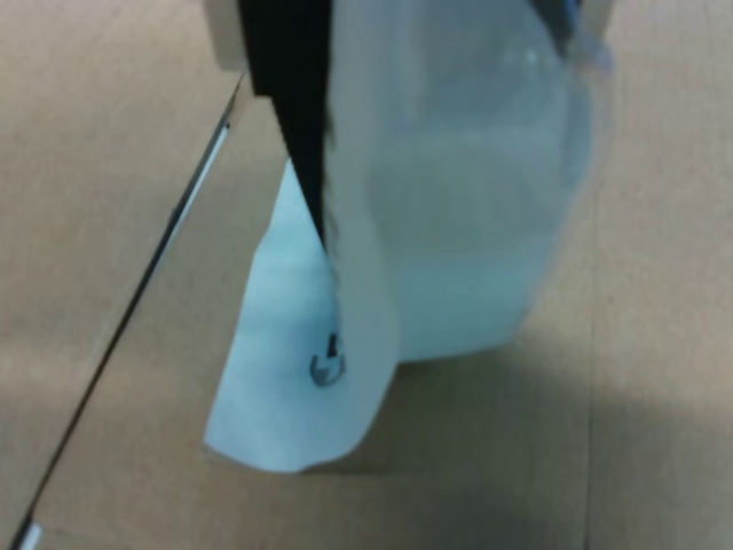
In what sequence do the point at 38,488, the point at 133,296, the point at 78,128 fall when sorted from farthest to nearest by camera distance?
the point at 78,128
the point at 133,296
the point at 38,488

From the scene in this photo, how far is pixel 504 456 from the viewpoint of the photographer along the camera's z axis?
4.08 inches

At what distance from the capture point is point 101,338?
11.4cm

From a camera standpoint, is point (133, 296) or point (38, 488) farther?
point (133, 296)

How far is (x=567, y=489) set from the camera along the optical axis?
10.1cm

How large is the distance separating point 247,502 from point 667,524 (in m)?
0.058

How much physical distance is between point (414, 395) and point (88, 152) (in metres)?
0.081

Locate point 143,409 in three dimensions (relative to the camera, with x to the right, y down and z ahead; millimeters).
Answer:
(-34, 20, 107)

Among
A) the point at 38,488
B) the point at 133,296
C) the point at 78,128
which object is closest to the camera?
the point at 38,488

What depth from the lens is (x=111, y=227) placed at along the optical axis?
0.422 ft

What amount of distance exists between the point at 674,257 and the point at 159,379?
0.091 meters

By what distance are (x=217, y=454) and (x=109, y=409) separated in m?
0.018

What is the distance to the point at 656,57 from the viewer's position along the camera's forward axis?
16.3cm

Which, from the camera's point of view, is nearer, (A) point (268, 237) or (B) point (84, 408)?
(B) point (84, 408)

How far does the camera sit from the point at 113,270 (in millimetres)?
123

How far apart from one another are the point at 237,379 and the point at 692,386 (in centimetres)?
7.1

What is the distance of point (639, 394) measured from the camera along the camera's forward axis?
0.110 meters

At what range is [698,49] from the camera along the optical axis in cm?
16.5

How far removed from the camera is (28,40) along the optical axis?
16.1 cm

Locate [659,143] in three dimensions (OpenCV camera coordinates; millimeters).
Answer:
(59, -26, 145)

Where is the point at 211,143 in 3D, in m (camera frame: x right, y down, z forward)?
(-0.032, -0.026, 0.143)

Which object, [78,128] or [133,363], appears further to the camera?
[78,128]

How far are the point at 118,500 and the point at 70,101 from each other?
88mm
